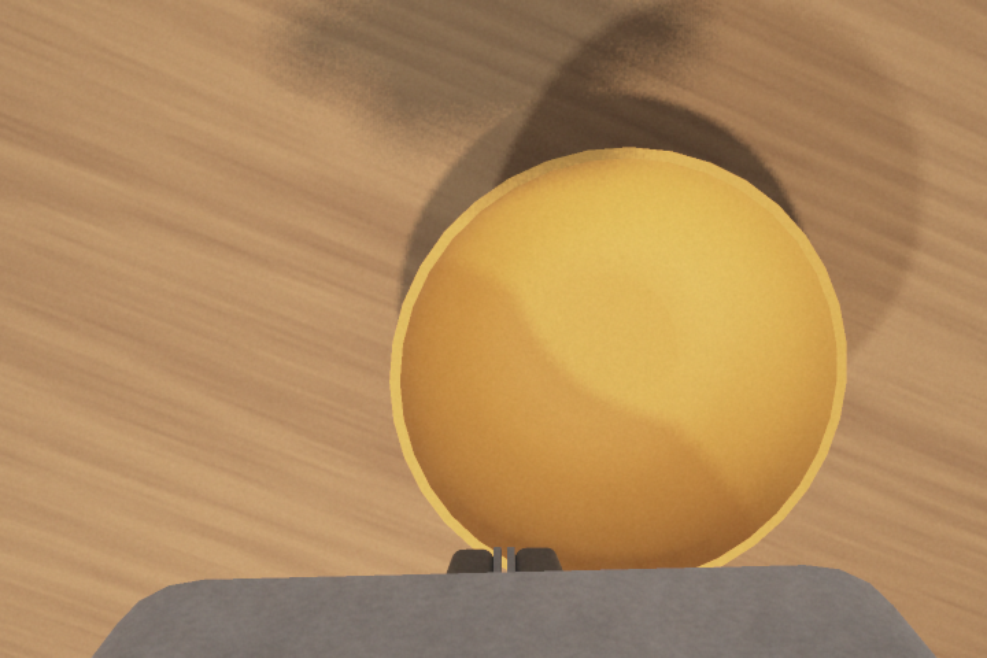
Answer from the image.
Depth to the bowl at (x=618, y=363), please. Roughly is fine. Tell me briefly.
Roughly 31 centimeters.

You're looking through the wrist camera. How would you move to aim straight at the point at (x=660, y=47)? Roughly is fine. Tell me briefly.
About 5 centimeters right and 8 centimeters up.

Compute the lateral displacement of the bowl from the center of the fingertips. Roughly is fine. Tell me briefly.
My estimate is 4 centimeters right.

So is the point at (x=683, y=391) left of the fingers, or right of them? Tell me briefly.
Looks like right.

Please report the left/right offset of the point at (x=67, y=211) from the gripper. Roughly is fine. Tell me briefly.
14 centimeters left, roughly.

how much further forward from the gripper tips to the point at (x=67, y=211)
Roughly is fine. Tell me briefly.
I'd say 18 centimeters.

